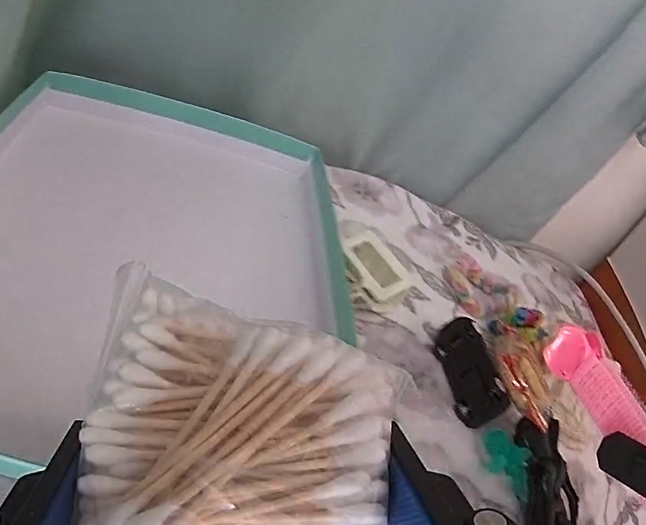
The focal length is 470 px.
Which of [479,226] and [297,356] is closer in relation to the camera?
[297,356]

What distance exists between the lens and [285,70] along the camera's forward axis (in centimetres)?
38.6

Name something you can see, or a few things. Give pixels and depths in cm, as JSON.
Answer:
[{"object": "black toy car", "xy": [471, 382], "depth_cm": 29.9}, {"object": "teal box", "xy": [3, 148], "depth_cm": 28.1}]

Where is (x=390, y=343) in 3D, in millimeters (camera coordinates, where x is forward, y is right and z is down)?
(328, 49, 56)

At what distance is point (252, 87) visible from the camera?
1.306 feet

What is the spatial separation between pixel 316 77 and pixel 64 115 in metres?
0.221

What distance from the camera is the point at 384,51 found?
0.373m

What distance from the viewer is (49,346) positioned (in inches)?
8.27

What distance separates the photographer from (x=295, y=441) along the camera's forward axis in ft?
0.330

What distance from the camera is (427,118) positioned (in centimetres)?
42.9

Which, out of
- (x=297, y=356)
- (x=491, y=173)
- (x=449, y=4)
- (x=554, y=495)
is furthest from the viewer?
(x=491, y=173)

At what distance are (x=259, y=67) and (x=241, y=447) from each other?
0.359 m

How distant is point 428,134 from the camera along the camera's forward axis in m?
0.442

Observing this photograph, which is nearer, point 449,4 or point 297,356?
point 297,356

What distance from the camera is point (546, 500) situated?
25.1 cm

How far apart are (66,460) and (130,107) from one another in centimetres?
36.5

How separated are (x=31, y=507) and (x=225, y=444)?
4.4 cm

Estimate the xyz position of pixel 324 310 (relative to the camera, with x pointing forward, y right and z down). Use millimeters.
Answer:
(311, 1, 31)
